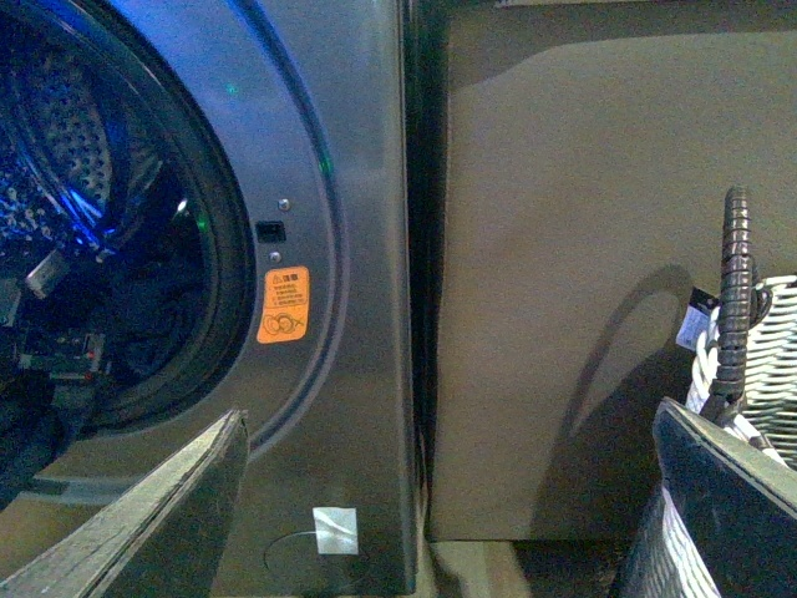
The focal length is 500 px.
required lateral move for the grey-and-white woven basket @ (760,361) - Right.
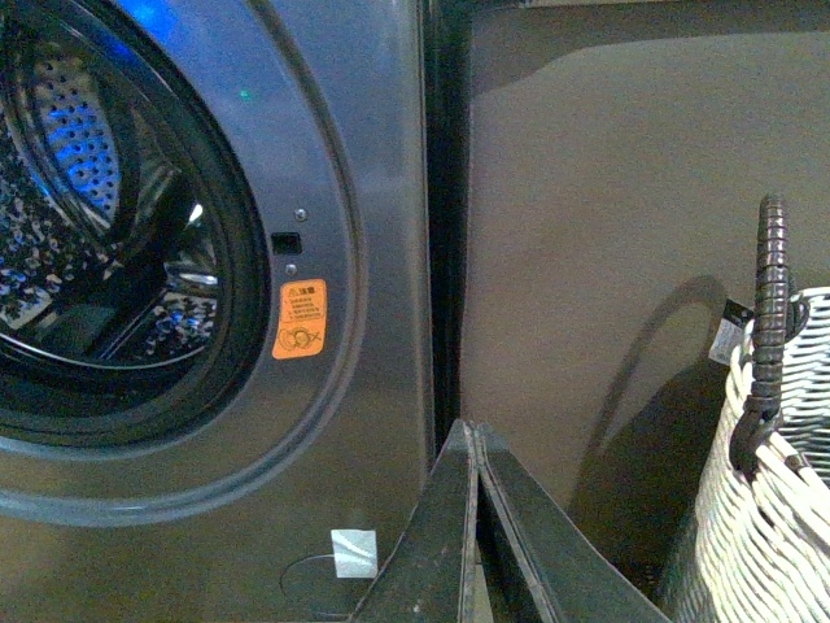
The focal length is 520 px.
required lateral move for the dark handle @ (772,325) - Right.
